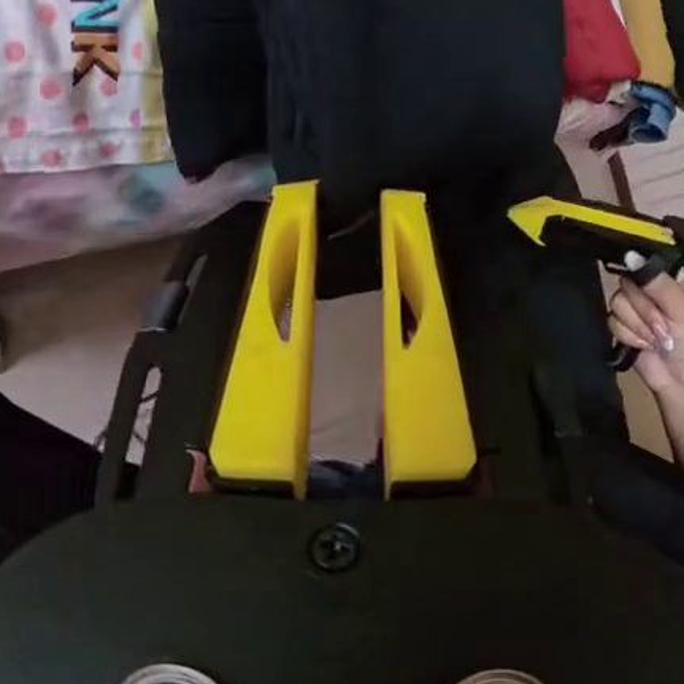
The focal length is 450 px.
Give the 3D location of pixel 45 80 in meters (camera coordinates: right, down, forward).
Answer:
(-0.145, -0.112, 0.159)

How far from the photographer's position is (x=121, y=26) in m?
0.169

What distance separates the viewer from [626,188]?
8.834 ft

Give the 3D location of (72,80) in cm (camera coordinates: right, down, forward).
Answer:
(-13.5, -11.7, 16.8)

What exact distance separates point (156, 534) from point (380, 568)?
29 mm

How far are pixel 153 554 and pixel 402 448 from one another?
0.040 metres

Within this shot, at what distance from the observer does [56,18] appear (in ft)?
0.480

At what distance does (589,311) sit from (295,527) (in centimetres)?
47.1

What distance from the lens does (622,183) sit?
8.828 ft

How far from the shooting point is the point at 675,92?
0.590 meters

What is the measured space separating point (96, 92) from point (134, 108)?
2.4cm

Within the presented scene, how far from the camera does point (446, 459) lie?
7.1 cm

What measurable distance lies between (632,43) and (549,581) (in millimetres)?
877

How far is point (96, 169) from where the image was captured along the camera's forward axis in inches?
8.49

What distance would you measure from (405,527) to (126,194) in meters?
0.262

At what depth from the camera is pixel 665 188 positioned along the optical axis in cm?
247.2

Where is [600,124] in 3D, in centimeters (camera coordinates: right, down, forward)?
(56.8, -43.4, 78.3)

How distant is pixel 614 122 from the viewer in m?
0.817
